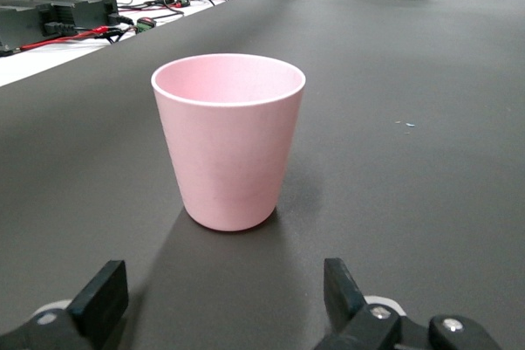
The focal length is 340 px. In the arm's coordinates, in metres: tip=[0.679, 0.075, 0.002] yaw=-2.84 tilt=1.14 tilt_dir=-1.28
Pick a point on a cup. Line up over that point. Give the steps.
Cup: at (229, 141)
Spot straight below the gripper: (227, 282)
Offset right in the picture ≈ 0.003 m
Offset up in the picture ≈ 0.020 m
Picture right, in the arm's axes = (cos(yaw), sin(yaw)) = (cos(-2.84), sin(-2.84)) = (-0.955, -0.297)
Picture up, in the arm's axes = (-sin(yaw), cos(yaw)) = (0.297, -0.955)
Move = offset right × picture right + offset up × picture up = 0.003 × (-0.955, -0.297) + 0.020 × (0.297, -0.955) = (0.003, -0.020) m
Target = tip + move = (0.679, 0.075) + (0.003, -0.020) = (0.682, 0.055) m
Length of the move = √(0.003² + (-0.020)²) = 0.02022 m
Already lined up (within 0.02 m)? 0.02022 ≥ 0.02, so no
